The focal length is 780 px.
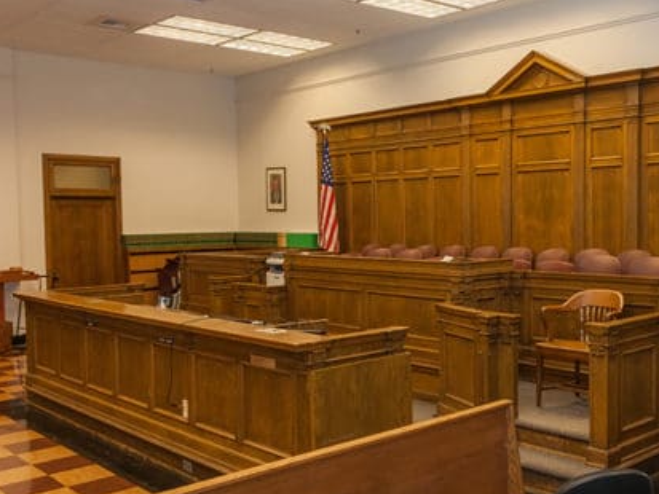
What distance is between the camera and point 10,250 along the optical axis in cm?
1064

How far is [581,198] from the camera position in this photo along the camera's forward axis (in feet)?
25.8

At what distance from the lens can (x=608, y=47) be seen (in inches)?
298

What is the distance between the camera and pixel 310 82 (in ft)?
37.1

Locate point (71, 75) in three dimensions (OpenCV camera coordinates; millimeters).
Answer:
(-3537, -2369, 11302)

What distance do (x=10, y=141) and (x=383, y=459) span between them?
9.32m

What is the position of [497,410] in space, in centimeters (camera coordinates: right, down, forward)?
(64, 63, 295)

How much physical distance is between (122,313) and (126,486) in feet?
3.78

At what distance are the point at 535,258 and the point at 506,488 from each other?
539cm

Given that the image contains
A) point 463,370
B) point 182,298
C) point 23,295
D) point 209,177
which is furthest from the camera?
point 209,177

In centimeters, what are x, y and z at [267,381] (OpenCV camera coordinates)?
(-33, 72, 426)

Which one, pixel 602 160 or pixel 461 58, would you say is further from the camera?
pixel 461 58

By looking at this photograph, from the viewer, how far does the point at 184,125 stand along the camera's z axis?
12.3m

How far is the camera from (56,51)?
10.9 m

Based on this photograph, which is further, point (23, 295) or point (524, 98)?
point (524, 98)

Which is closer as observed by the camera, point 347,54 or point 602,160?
point 602,160

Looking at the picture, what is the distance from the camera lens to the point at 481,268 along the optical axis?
5903mm

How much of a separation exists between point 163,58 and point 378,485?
9648mm

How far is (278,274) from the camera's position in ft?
26.2

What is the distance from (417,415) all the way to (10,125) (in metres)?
7.49

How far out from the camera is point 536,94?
26.9ft

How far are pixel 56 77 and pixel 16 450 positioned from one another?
22.0 feet

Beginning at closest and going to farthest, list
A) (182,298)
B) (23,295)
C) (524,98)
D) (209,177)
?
(23,295)
(524,98)
(182,298)
(209,177)
